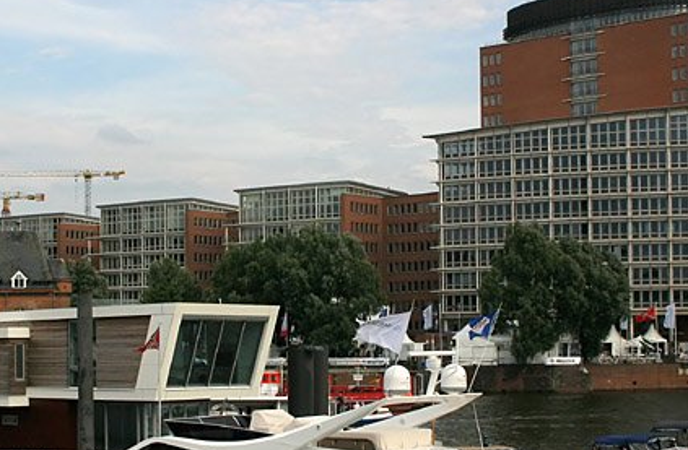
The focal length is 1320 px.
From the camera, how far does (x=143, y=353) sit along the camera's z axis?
40.9m

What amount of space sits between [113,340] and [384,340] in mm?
12672

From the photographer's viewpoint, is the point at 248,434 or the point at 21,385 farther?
the point at 21,385

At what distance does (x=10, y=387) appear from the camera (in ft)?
147

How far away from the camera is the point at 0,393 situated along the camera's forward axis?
1767 inches

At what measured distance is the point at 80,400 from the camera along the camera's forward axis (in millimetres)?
40064

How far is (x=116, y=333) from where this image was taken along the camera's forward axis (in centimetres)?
4264

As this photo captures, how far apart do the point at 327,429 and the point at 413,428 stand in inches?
92.6

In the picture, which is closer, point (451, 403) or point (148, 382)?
point (451, 403)

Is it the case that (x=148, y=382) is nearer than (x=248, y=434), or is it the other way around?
(x=248, y=434)

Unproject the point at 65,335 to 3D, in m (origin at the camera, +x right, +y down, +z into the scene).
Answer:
(-9.38, 3.74, 44.08)

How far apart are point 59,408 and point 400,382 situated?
1271cm

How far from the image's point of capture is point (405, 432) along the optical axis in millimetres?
30051

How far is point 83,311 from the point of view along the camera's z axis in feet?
132

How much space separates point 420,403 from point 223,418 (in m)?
6.21

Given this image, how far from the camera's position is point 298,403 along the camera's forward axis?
134ft

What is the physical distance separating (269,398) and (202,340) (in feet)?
11.6

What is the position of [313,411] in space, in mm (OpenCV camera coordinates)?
(-967, 5842, 41183)

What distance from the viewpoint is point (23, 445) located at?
45.4 meters

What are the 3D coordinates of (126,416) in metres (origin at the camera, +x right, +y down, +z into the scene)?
(-7.00, 6.18, 42.09)

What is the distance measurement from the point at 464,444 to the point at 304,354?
30.0 m
